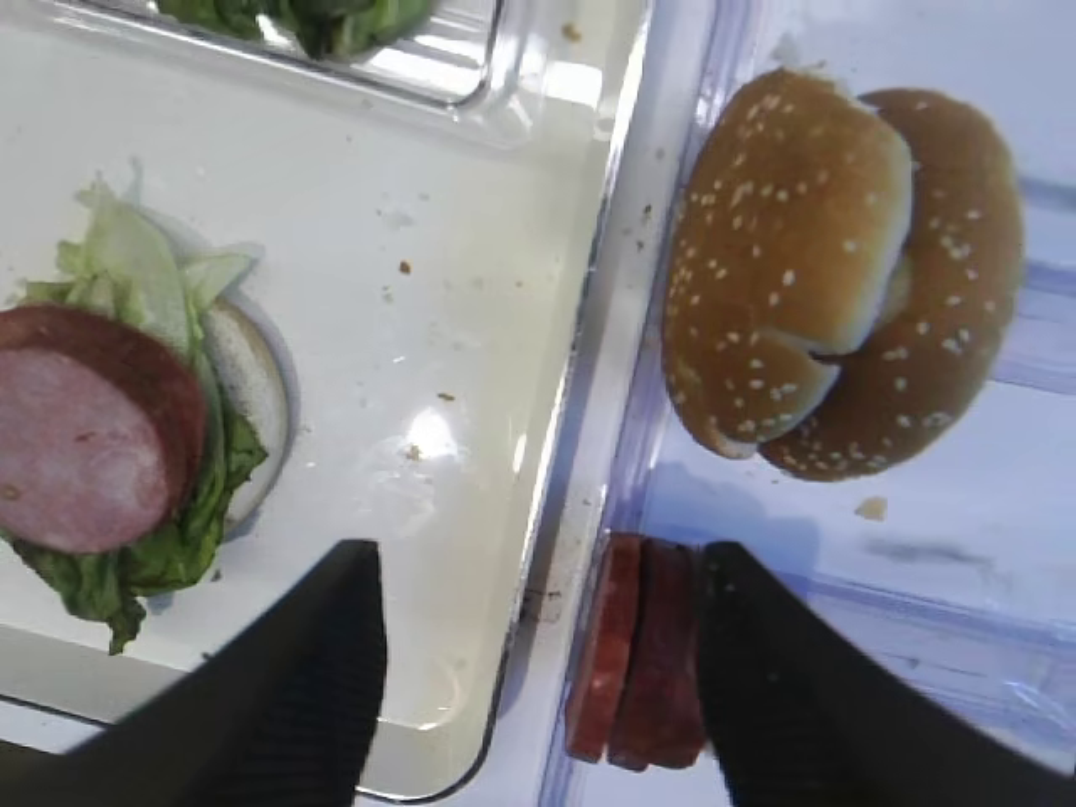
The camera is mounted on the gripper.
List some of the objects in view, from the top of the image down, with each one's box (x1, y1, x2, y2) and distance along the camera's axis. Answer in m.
1. white tray: [0, 0, 647, 800], 0.255 m
2. clear plastic container: [605, 0, 1076, 772], 0.257 m
3. clear plastic container: [34, 0, 577, 146], 0.239 m
4. sesame seed bun: [662, 69, 913, 457], 0.158 m
5. sesame seed bun: [762, 89, 1024, 481], 0.162 m
6. green lettuce: [10, 182, 266, 654], 0.245 m
7. bottom bread bun: [202, 298, 293, 531], 0.252 m
8. red sausage slice: [0, 306, 205, 553], 0.223 m
9. red sausage slice: [567, 533, 641, 762], 0.205 m
10. red sausage slice: [609, 540, 704, 772], 0.212 m

